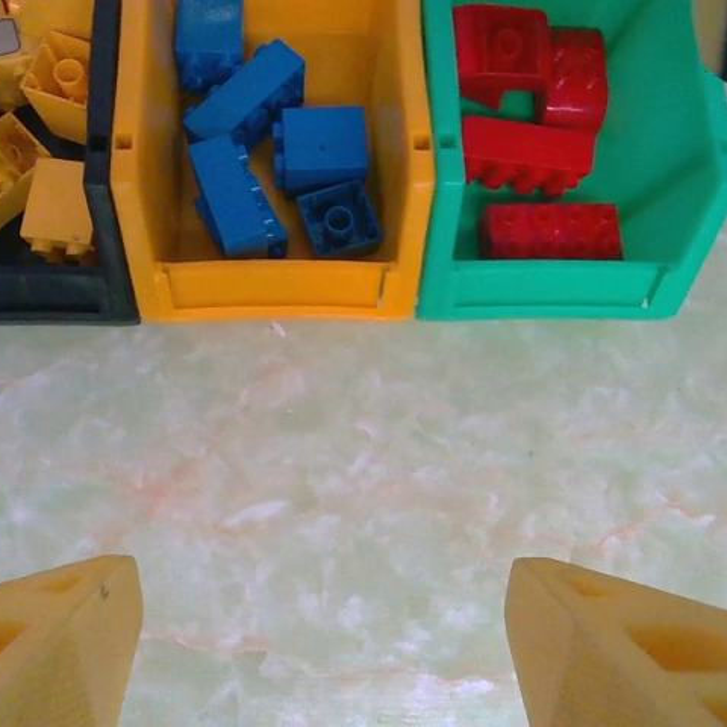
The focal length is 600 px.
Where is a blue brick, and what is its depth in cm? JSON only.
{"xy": [321, 143], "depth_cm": 27.4}
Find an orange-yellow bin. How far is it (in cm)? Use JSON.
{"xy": [358, 46], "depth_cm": 32.0}
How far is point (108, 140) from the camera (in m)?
0.223
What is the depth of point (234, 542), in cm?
27.3
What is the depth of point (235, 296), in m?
0.256
